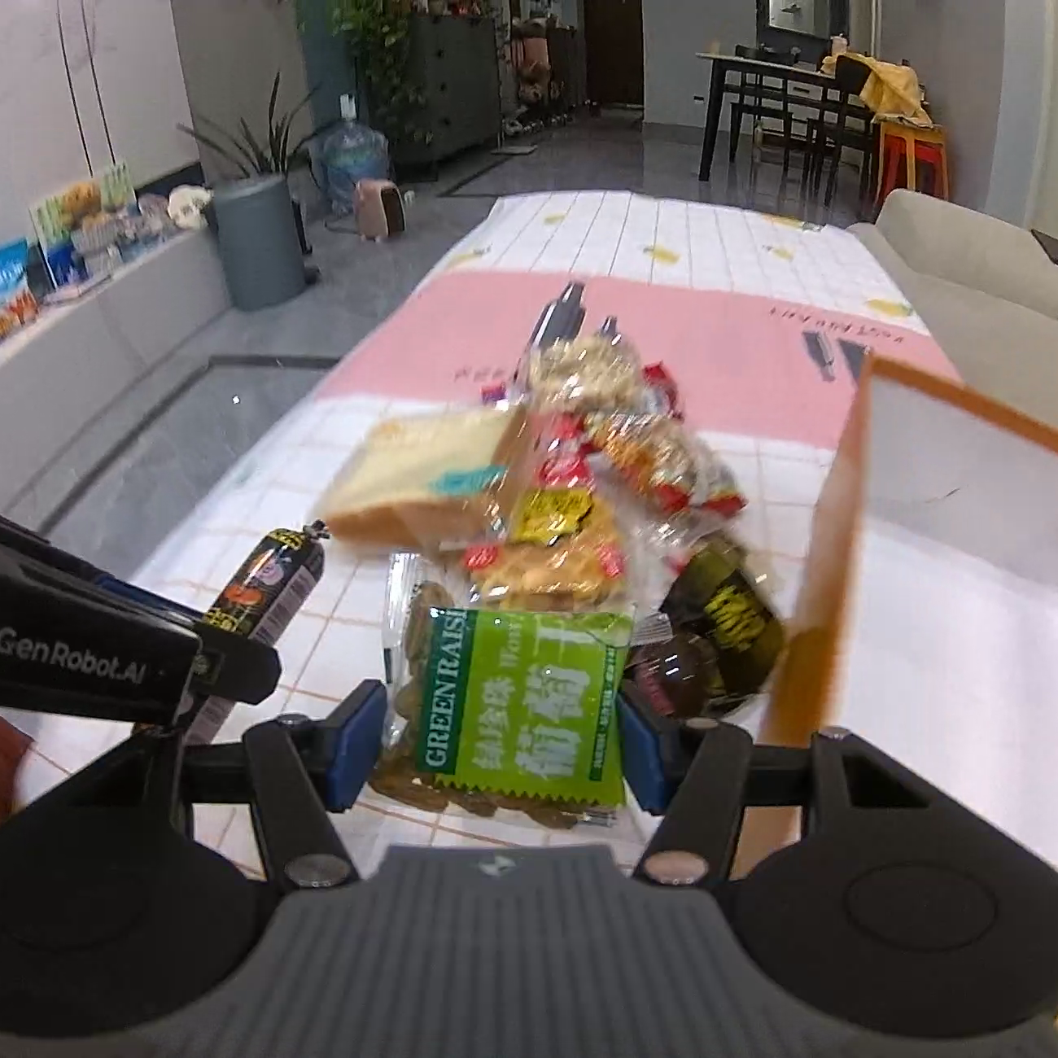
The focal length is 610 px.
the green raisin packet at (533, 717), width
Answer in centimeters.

4.2 centimeters.

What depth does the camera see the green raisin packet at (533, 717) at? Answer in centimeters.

12.4 centimeters.

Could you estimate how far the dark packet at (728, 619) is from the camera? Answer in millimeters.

255 millimeters.

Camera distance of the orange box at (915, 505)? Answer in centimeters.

32.5 centimeters.

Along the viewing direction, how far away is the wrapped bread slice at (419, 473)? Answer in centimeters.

33.9 centimeters.

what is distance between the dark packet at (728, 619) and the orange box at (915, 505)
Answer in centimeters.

19.1 centimeters.

